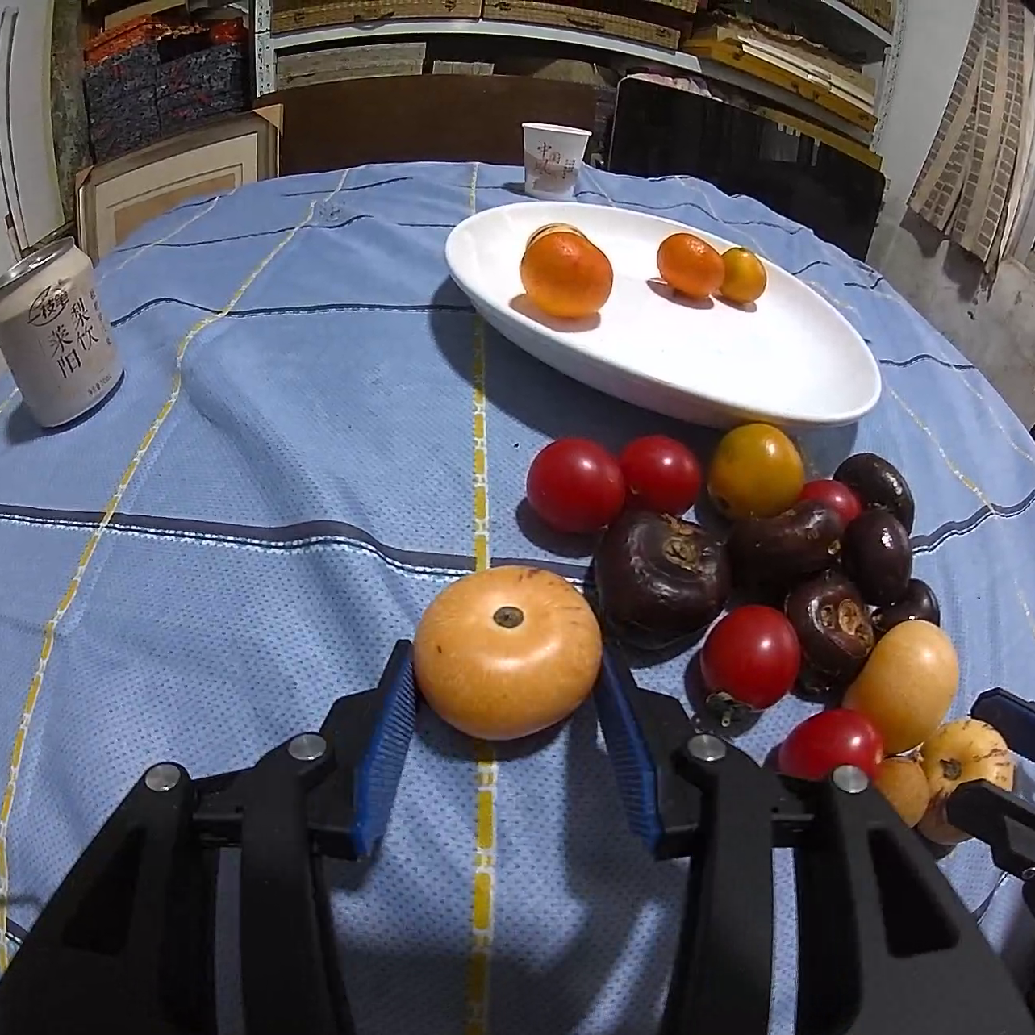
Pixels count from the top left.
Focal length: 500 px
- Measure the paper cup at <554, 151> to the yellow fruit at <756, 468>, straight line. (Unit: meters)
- About 0.437 meters.
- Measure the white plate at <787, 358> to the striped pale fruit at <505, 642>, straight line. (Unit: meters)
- About 0.264 meters.
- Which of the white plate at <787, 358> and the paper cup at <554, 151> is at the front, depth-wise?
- The white plate.
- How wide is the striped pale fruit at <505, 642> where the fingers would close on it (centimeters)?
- About 4.3 centimeters.
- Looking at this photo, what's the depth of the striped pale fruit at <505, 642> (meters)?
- About 0.104 meters.
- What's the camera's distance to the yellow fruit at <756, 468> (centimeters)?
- About 15.5 centimeters.
